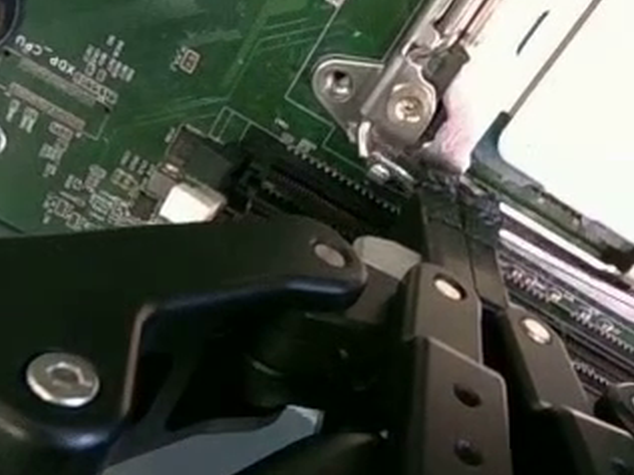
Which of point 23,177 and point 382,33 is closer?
point 382,33

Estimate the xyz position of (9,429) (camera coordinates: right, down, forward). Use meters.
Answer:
(-0.026, 0.016, 0.068)

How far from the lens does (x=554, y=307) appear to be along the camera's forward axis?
0.541ft

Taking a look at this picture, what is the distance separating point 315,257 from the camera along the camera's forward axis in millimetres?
109

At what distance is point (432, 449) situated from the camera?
0.255 feet

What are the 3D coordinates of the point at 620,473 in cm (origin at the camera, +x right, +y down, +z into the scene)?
(3.5, 2.7, 8.8)

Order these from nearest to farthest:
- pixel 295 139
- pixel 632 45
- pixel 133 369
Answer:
pixel 133 369, pixel 632 45, pixel 295 139

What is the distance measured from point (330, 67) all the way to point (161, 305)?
0.071 metres

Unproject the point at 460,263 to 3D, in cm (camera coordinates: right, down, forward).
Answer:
(2.3, 0.4, 12.6)

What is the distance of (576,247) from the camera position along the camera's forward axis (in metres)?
0.151

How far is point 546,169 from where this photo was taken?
0.143 meters

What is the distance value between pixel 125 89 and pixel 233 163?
0.029 metres

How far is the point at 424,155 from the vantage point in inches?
5.72

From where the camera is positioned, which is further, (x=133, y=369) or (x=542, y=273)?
(x=542, y=273)

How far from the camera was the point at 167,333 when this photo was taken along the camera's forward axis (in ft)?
0.299

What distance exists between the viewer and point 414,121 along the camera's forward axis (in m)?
0.143

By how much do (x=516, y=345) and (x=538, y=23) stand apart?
56mm

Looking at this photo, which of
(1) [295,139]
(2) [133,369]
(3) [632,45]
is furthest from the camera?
(1) [295,139]

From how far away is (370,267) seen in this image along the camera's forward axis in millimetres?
121

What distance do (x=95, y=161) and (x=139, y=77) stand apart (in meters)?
0.020

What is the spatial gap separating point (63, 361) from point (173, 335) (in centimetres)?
1.8

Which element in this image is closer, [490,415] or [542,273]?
[490,415]

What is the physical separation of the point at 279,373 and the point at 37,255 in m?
0.035
